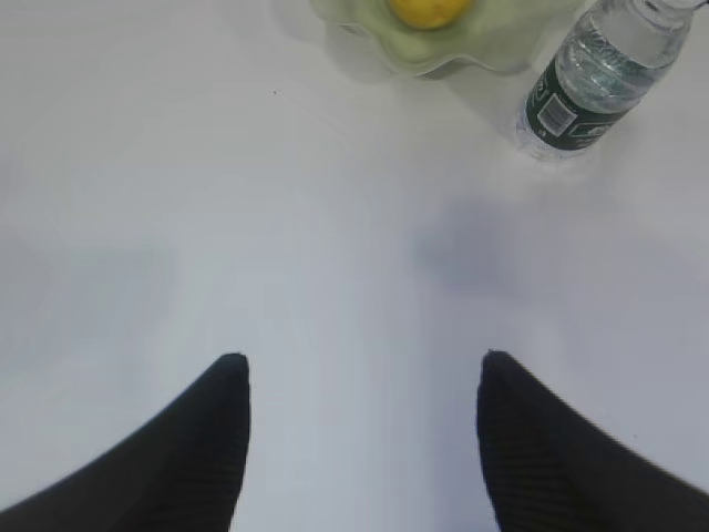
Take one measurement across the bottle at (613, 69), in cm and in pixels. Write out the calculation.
True size ≈ 5.8 cm
Edge pixels: (571, 29), (642, 97)
Size in the image = √((642 - 571)² + (97 - 29)²) = 98 px
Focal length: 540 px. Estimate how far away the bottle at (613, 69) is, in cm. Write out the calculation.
Distance from the camera = focal length × true size / size in the image = 540 × 5.8 / 98 = 32.0 cm
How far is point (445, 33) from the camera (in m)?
0.44
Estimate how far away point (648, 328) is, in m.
0.39
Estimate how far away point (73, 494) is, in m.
0.07
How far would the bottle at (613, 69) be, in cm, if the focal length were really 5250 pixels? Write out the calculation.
Distance from the camera = focal length × true size / size in the image = 5250 × 5.8 / 98 = 310.7 cm
